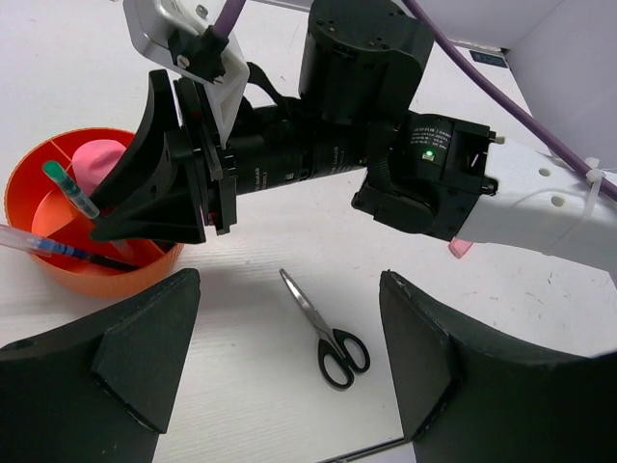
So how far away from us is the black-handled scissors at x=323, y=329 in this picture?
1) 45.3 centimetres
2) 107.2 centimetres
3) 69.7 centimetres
1) 45.3 centimetres
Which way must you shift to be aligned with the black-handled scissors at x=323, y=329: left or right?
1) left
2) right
2) right
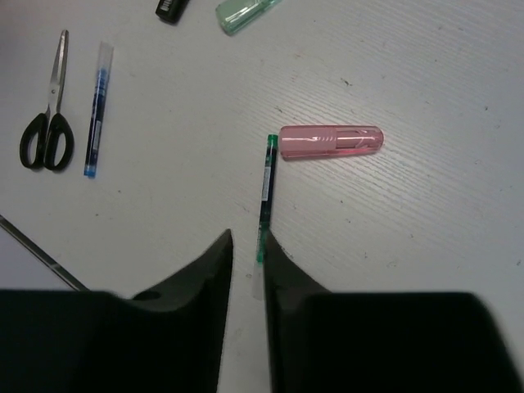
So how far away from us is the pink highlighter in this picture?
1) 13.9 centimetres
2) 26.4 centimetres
2) 26.4 centimetres
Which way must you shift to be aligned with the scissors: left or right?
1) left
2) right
1) left
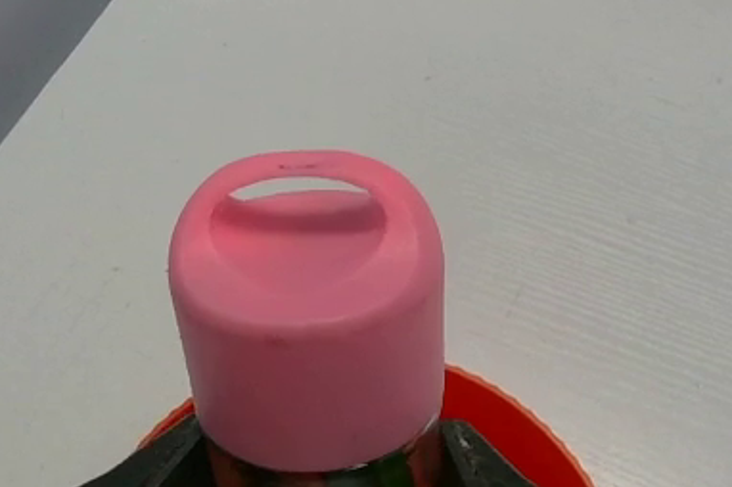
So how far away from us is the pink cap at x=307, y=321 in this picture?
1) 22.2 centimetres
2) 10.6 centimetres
2) 10.6 centimetres
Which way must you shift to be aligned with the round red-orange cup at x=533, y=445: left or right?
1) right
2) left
1) right
